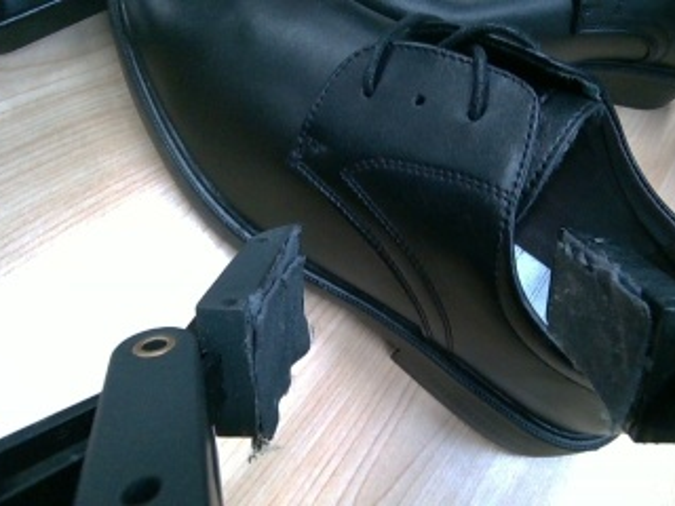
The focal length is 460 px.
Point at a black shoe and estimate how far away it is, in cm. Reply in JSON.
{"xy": [406, 133], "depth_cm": 13.4}
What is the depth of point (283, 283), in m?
0.088
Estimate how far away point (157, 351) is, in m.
0.068
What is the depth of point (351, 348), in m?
0.189
